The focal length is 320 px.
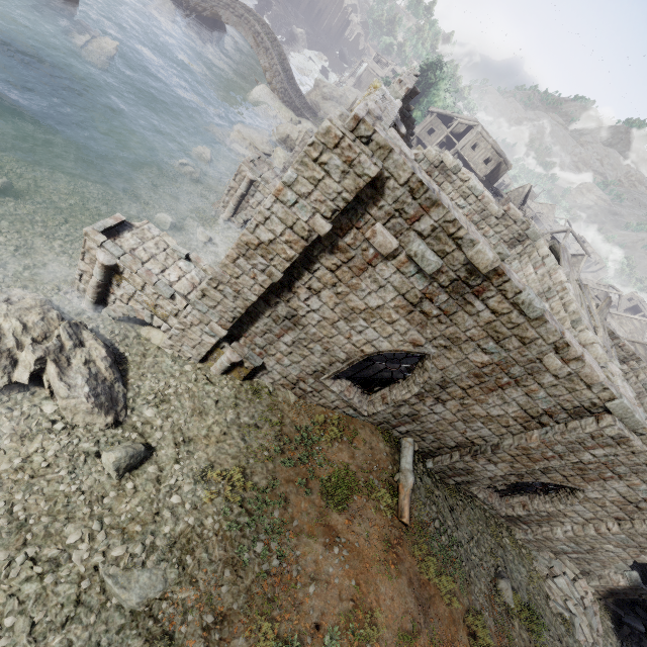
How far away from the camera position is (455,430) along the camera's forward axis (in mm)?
10242

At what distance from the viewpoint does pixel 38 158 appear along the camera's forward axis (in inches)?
558

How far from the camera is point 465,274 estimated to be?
7000 millimetres

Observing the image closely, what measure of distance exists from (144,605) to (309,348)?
21.7ft

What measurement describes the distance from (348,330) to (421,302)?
6.75 ft

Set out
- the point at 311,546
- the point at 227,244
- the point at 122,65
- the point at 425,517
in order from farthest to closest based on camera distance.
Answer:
the point at 122,65, the point at 227,244, the point at 425,517, the point at 311,546

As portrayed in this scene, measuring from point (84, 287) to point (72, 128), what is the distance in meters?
11.9

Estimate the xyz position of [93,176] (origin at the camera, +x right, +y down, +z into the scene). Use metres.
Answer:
(-10.87, -6.95, 15.29)

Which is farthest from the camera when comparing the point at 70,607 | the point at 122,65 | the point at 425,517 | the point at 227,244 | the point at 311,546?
the point at 122,65

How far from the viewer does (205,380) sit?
10.6 meters

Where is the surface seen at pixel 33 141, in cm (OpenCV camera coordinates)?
(-1309, -825, 1462)

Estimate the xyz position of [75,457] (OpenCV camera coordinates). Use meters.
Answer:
(-5.98, 3.23, 7.79)

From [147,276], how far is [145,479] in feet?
17.8

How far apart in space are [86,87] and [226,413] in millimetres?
22091

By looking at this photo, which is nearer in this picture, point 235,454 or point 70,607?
point 70,607

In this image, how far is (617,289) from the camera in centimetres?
5534

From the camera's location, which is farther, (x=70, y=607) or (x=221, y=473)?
(x=221, y=473)

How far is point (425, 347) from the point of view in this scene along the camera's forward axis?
8438 millimetres

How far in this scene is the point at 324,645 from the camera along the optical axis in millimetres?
6707

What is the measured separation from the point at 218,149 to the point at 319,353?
67.9ft

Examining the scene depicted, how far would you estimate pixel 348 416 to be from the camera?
1105 cm

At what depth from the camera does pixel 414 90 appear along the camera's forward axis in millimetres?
20844

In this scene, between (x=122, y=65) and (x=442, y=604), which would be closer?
(x=442, y=604)
